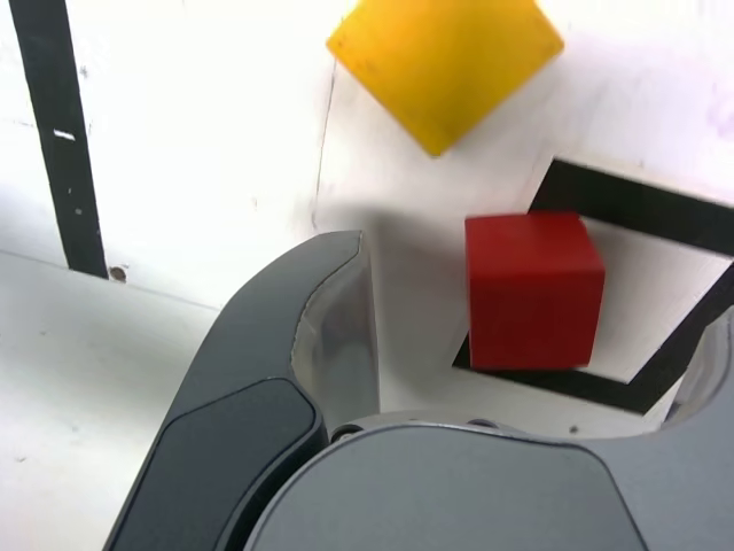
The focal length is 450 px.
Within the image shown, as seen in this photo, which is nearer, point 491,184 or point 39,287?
point 491,184

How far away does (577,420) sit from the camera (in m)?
0.224

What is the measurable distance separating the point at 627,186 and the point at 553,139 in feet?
0.107

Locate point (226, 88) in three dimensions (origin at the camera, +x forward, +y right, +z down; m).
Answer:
(0.155, -0.048, -0.065)

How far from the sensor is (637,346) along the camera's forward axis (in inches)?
7.59

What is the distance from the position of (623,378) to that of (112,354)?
259 millimetres

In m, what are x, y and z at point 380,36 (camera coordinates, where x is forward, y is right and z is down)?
(0.104, 0.004, -0.056)

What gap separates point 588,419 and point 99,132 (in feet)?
0.834

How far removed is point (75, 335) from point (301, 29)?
0.200m

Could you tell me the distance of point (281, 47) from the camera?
0.476ft

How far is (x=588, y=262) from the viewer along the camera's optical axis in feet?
0.445

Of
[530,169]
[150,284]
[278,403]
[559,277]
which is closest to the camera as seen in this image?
[278,403]

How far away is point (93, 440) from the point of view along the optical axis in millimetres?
296

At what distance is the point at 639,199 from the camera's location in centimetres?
15.7

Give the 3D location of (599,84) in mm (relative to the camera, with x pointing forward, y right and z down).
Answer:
(139, 74, -60)

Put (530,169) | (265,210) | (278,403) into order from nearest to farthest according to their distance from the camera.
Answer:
(278,403)
(530,169)
(265,210)

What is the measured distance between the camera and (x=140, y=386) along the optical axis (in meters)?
0.255

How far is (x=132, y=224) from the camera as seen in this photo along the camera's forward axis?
193 millimetres

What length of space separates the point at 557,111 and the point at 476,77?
5.4cm

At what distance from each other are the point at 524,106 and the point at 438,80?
52mm

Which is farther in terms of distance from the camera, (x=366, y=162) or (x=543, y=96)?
(x=366, y=162)

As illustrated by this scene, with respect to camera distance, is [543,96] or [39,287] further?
[39,287]

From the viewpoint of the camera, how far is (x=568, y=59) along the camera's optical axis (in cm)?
13.6
